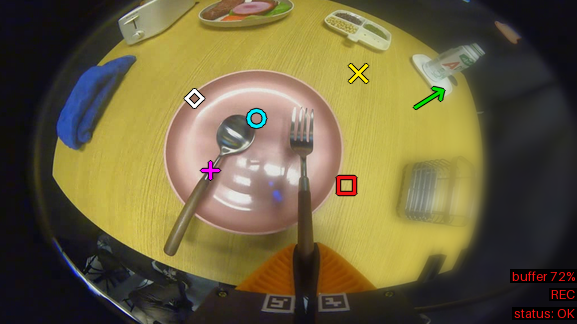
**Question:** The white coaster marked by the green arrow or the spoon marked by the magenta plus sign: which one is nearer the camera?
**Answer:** The spoon

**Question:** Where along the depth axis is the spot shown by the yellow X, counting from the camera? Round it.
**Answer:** 27 centimetres

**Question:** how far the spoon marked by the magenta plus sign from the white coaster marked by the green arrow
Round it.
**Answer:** 54 centimetres

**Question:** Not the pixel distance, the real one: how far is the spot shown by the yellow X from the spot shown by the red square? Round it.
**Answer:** 22 centimetres

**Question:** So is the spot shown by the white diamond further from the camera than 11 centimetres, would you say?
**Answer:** Yes

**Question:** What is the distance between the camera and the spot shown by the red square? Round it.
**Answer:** 24 centimetres

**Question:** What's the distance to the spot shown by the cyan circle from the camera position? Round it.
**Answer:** 22 centimetres

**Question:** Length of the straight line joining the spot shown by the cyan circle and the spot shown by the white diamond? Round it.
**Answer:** 9 centimetres

